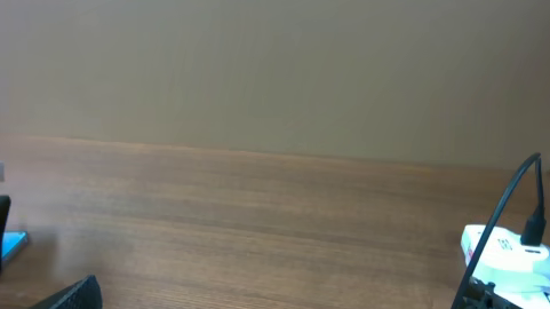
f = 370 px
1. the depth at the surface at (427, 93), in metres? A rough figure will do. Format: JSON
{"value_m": 0.56}
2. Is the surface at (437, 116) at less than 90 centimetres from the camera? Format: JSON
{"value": true}
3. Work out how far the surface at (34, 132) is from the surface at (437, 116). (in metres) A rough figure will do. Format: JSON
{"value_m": 0.74}
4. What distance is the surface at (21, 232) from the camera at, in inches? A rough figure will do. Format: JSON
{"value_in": 17}
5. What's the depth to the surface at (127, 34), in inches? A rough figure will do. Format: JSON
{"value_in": 24}
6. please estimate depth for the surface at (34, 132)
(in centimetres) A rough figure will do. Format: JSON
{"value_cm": 73}
